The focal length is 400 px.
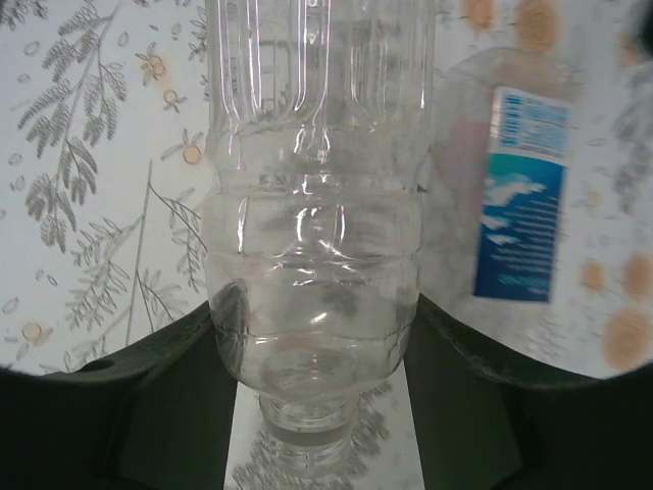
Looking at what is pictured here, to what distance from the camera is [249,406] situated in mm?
205

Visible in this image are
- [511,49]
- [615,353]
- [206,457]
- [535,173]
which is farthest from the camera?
[615,353]

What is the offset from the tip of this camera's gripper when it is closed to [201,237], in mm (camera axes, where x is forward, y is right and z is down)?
(40, -58, -22)

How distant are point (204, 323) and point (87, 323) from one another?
0.114 m

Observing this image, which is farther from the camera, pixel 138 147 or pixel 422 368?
pixel 138 147

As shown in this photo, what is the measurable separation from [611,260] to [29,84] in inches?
13.06

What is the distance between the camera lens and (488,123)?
0.565 feet

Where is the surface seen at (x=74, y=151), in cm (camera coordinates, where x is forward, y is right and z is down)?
(17.8, -11.3, -4.1)

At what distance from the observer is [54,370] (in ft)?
0.597

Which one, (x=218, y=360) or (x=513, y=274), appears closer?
(x=218, y=360)

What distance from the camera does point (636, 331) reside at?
264mm

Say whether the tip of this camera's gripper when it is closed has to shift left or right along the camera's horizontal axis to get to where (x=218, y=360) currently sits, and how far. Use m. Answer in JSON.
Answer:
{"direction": "left", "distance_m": 0.028}

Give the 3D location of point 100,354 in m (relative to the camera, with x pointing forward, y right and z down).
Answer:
(0.186, -0.107, 0.052)

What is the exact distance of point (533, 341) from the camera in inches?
9.61

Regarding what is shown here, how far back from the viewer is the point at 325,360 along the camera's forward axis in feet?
0.315

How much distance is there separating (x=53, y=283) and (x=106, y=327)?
30 mm

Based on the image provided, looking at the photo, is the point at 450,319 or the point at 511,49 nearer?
the point at 450,319

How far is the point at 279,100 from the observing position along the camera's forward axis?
0.447 feet

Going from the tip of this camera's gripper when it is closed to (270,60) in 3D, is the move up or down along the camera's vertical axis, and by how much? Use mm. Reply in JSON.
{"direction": "up", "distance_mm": 83}

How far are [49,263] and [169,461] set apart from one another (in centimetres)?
14.4

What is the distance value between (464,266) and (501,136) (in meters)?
0.085

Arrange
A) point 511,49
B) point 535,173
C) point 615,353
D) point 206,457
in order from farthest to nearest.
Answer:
point 615,353 → point 511,49 → point 535,173 → point 206,457

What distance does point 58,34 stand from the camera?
0.569 ft

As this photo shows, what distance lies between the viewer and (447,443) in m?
0.088

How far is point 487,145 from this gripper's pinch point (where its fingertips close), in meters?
0.095

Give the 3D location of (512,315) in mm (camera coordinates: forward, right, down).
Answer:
(239, 110, 43)

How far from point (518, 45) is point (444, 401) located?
8.65 inches
